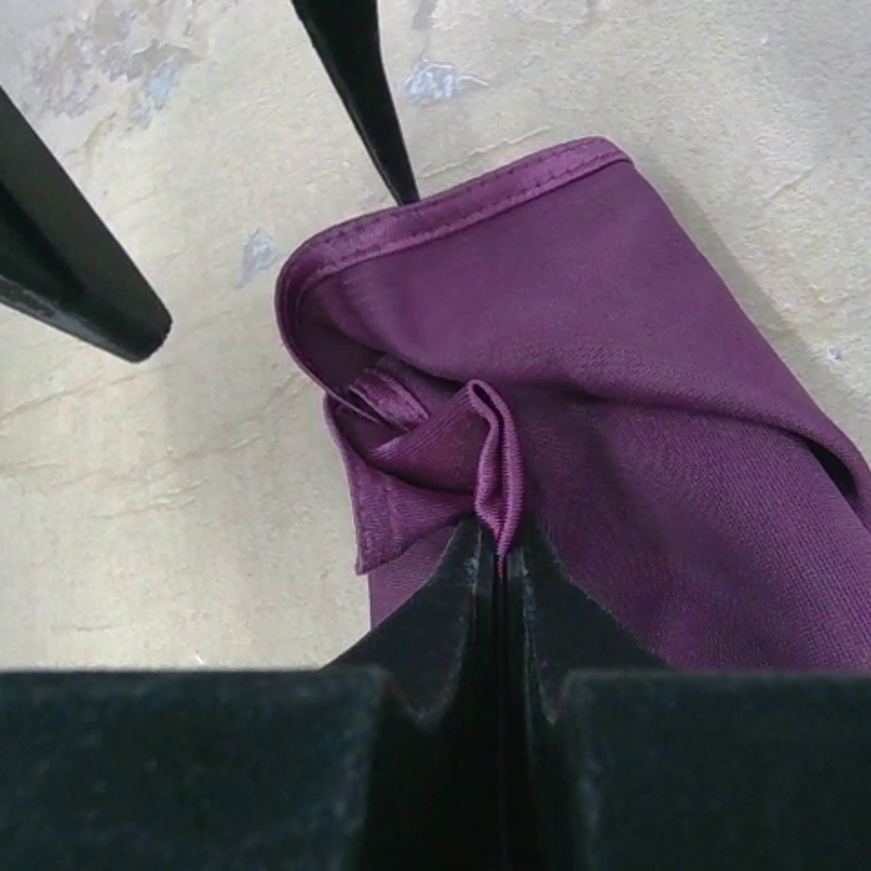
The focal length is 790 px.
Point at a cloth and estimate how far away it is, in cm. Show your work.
Position in the image: (541, 362)
Endpoints: (360, 552), (803, 391)
Size in pixels = √((803 - 360)² + (552 - 391)²) = 471 px
Physical size ≈ 8.9 cm
Depth = focal length × physical size / size in pixels = 790 × 8.9 / 471 = 14.9 cm
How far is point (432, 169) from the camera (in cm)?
20.0
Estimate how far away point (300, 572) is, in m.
0.19
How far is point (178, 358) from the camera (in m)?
0.23
